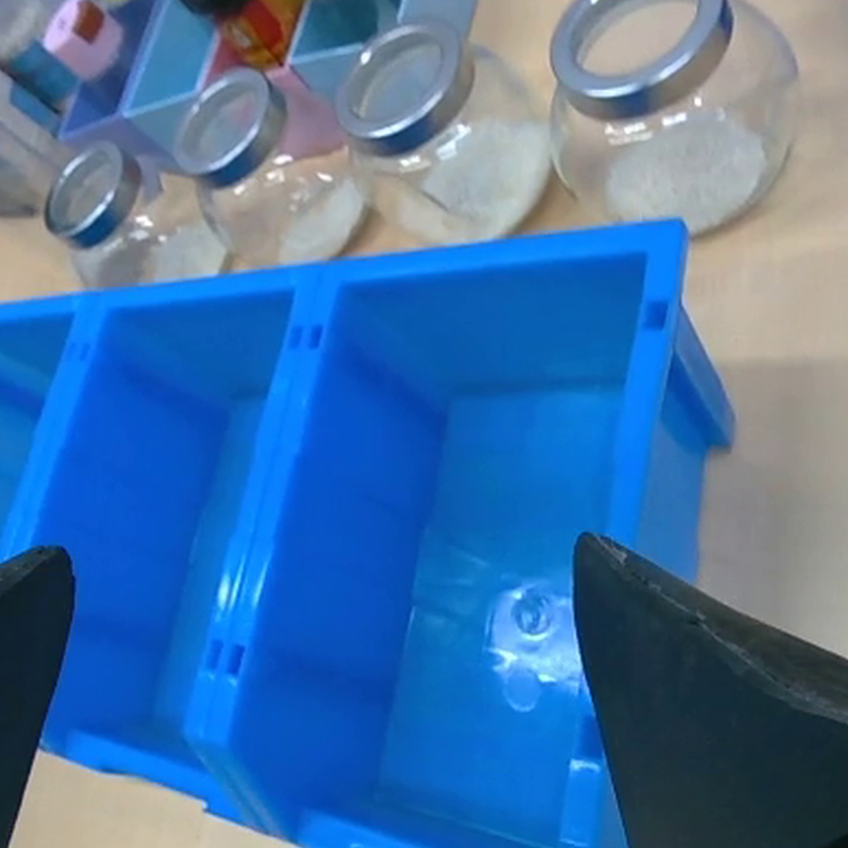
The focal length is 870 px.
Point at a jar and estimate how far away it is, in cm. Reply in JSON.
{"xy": [680, 132], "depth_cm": 33.6}
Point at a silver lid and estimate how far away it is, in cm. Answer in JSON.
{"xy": [625, 95], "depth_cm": 32.5}
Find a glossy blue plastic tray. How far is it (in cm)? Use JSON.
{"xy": [318, 483], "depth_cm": 35.6}
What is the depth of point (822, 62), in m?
0.399
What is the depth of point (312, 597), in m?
0.353
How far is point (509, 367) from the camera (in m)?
0.395
